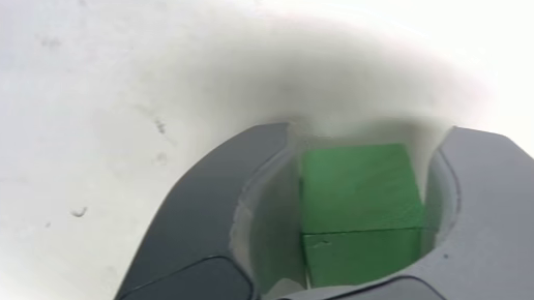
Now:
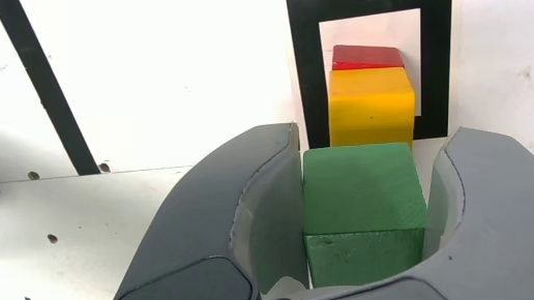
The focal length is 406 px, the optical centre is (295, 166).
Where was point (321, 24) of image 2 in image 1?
out of view
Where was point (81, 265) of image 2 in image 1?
[106, 29]
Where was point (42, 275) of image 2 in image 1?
[6, 40]
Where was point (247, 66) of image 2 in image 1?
out of view
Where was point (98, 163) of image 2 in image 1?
out of view
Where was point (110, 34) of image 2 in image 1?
out of view
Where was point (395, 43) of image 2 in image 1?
out of view
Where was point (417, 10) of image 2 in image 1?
out of view
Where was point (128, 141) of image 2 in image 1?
out of view
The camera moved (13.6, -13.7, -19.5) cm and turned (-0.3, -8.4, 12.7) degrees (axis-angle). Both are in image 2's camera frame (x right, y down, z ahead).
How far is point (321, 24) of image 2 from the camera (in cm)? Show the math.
Same point in image 1: out of view, so can't triangulate
Estimated depth ≈ 25.1 cm
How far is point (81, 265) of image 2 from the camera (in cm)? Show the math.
Same point in image 1: (106, 29)
Lens distortion: small
Corrected for the turn = (106, 29) rotated by (0.3, 8.4, -12.7) degrees = (150, 71)
Shift in y = 71 - 265 = -194 px
Pixels from centre = 71 - 166 = -95 px
Depth = (focal length × move down - pixels from centre × move ahead) / shift = (406 × (-13.7) - (-95) × (-19.5)) / (-194) = (-5562.2 - 1852.5) / (-194) = -7414.7 / (-194) = 38.2 cm
